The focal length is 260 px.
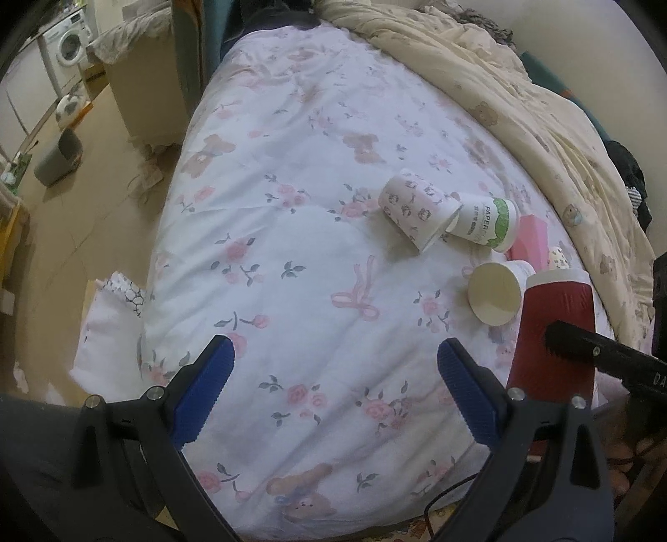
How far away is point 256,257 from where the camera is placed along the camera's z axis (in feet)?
0.726

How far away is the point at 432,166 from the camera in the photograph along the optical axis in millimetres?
341

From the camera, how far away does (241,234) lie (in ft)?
0.720

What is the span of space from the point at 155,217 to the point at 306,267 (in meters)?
0.741

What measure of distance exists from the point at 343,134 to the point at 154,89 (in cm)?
62.2

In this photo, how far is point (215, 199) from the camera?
217mm

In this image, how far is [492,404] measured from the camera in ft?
0.203

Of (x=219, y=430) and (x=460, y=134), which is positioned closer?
(x=219, y=430)

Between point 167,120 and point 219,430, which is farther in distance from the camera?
point 167,120

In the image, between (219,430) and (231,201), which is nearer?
(219,430)

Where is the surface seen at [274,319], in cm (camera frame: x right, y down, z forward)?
(-4.9, 4.2, 20.1)

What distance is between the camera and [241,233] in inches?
8.68

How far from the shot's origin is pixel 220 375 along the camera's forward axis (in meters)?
0.096

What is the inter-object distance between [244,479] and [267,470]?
0.020 meters

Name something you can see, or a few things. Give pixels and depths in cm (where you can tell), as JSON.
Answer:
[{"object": "beige duvet", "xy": [541, 104]}, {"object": "floral bedsheet", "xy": [313, 250], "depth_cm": 24.1}]

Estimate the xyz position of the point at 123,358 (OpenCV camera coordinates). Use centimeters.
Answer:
(-46.9, 20.2, 39.6)

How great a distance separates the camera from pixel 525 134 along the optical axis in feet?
1.233

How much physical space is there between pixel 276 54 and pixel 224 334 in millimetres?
489
